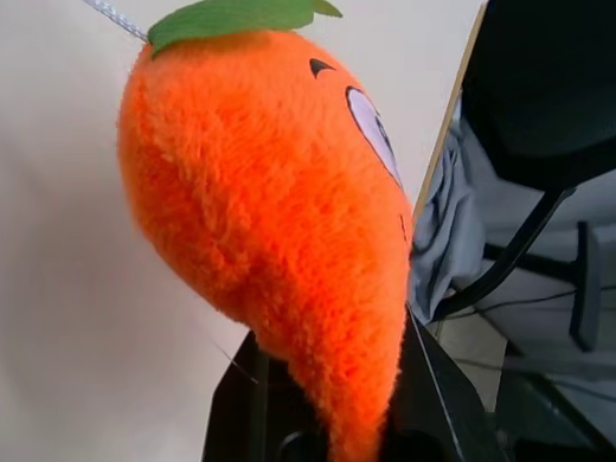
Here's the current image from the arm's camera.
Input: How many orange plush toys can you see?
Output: Just one
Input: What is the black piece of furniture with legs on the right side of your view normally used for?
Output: It looks like a chair, which is used for sitting on.
Input: camera-to-spot at pixel column 62, row 84 minus camera-to-spot at pixel column 288, row 58 (centimetres)? Digits only.
Output: 7.7
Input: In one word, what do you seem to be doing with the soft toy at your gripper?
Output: Grasping
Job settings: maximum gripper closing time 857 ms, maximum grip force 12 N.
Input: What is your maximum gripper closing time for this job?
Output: 857 ms
